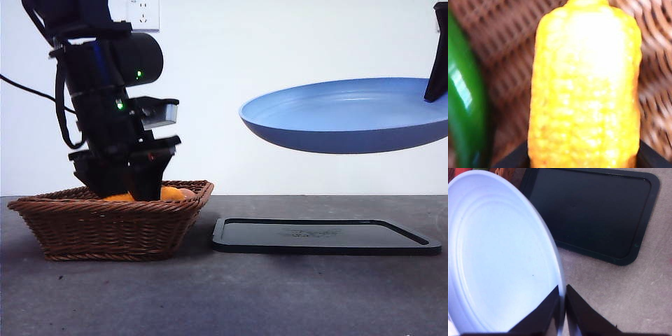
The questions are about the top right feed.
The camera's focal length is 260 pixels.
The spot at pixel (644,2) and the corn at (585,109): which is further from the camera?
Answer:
the spot at pixel (644,2)
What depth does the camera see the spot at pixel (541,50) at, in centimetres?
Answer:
about 8.9 cm
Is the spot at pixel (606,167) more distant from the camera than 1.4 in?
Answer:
yes
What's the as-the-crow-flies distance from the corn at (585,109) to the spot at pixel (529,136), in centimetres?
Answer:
about 2.5 cm
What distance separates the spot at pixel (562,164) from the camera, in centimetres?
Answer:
about 8.4 cm
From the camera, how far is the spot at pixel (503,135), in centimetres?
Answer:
about 14.7 cm
